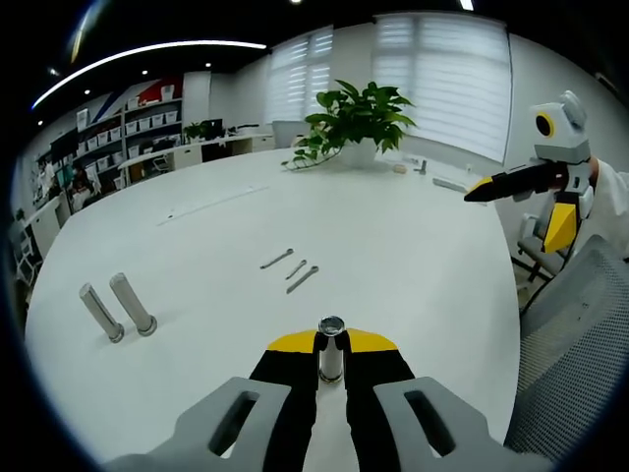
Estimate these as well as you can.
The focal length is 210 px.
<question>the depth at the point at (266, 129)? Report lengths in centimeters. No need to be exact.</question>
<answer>Around 337 centimetres</answer>
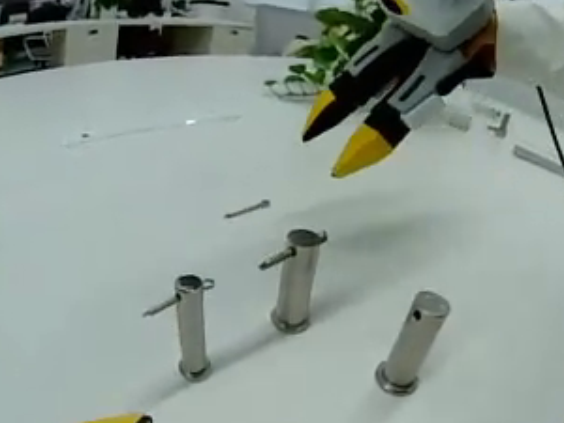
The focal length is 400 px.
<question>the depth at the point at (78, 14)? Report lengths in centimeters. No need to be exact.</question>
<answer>Around 327 centimetres</answer>
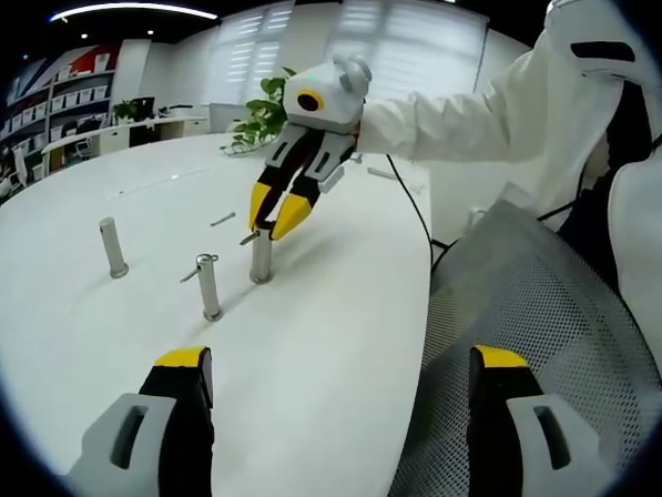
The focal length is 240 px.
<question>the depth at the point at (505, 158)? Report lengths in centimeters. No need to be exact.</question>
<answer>Around 27 centimetres</answer>
